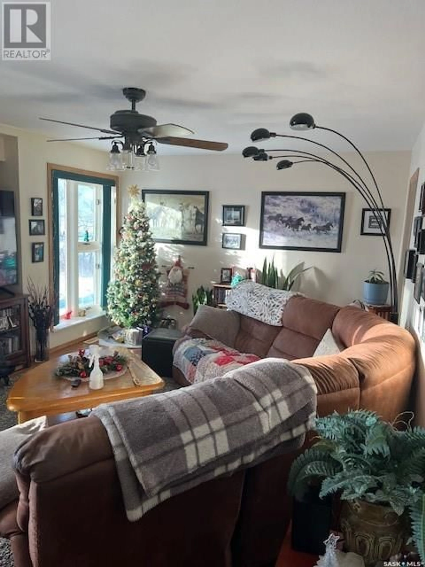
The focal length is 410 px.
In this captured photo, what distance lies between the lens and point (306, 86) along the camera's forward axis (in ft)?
7.83

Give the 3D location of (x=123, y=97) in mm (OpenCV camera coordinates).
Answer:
(-606, -1270, 2764)

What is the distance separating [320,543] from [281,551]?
0.44 ft

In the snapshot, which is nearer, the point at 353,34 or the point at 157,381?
the point at 353,34

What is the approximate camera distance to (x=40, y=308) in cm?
437

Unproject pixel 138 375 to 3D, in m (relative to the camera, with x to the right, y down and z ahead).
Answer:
(-0.55, 0.69, 3.04)

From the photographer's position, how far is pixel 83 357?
3.10 m

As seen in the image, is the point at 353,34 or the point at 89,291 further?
the point at 89,291

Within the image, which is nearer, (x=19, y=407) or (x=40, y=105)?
(x=19, y=407)

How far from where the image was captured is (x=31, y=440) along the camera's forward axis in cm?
114

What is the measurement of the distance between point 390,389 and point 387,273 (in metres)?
3.00

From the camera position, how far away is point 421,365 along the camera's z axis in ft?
7.13

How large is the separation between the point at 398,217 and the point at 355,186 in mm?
1097

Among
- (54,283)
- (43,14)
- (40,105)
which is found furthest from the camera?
(54,283)

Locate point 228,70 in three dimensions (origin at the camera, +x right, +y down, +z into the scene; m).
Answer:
(0.09, -1.15, 2.18)

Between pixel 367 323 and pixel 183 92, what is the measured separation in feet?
6.42

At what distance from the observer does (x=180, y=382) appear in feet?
12.8

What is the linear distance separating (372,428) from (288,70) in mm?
1829

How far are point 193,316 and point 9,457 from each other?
3774 millimetres

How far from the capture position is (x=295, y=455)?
158 centimetres

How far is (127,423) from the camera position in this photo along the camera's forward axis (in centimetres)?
121

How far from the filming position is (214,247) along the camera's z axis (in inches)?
213

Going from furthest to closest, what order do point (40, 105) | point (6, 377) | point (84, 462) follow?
point (6, 377) → point (40, 105) → point (84, 462)
